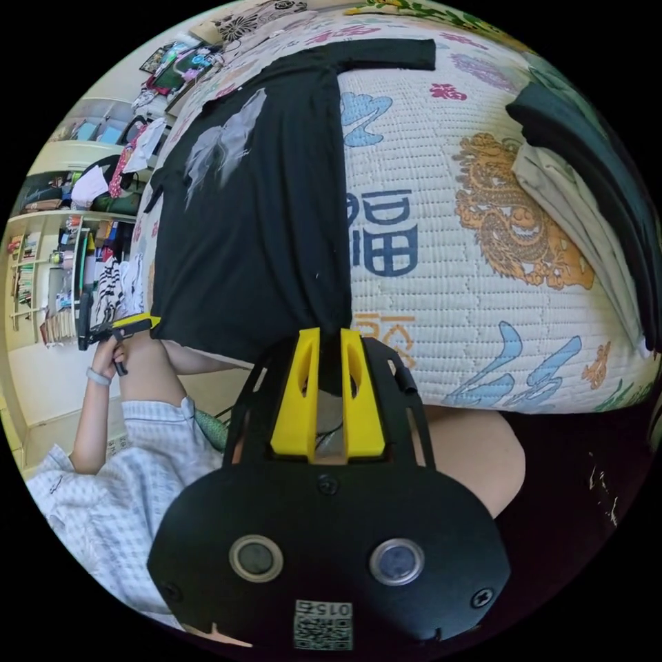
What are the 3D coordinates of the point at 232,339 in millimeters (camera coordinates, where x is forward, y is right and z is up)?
(271, -152, -3)

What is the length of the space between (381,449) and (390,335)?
0.133 m

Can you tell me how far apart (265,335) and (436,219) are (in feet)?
0.766

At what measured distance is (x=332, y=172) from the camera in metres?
0.170

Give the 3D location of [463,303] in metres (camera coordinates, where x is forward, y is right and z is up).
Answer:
(0.147, 0.117, 0.031)

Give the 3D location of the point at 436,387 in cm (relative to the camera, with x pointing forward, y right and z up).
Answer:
(17.7, 10.7, -5.1)

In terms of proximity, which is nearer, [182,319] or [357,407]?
[357,407]

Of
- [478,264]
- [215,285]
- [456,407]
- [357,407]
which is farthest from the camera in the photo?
[215,285]

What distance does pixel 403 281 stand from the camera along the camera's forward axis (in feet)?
0.547

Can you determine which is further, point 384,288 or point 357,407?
point 384,288

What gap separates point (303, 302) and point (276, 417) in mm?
156

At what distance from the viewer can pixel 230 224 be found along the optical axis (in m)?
0.227

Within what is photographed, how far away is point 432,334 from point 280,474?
0.164 m

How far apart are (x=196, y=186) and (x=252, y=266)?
297 mm

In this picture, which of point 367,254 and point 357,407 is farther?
point 367,254

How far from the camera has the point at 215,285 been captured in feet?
0.826

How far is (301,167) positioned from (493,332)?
0.274 meters

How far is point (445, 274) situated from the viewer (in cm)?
15.1

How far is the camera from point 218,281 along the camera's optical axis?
0.248 metres

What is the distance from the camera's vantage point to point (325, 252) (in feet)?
0.622

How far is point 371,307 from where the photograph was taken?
0.183 m

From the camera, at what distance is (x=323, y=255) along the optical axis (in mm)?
190

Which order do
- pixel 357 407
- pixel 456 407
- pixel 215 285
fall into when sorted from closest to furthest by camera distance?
pixel 357 407 < pixel 456 407 < pixel 215 285
